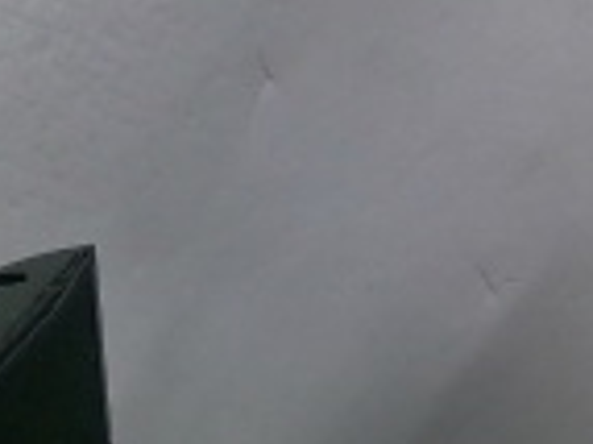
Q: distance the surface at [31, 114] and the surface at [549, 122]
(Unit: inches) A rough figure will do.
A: 3 in
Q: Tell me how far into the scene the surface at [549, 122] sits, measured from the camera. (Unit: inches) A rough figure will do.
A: 5 in
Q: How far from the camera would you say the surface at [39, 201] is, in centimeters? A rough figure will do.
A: 14 cm
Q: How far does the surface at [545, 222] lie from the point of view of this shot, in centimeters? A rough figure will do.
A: 13 cm
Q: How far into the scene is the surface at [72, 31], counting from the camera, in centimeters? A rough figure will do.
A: 14 cm
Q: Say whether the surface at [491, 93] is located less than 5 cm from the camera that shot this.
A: no
